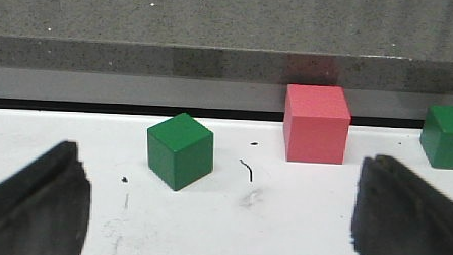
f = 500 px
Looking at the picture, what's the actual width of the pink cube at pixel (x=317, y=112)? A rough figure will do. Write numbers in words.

Sixty-four millimetres.

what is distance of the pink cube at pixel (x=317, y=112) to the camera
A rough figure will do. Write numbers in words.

Five hundred four millimetres.

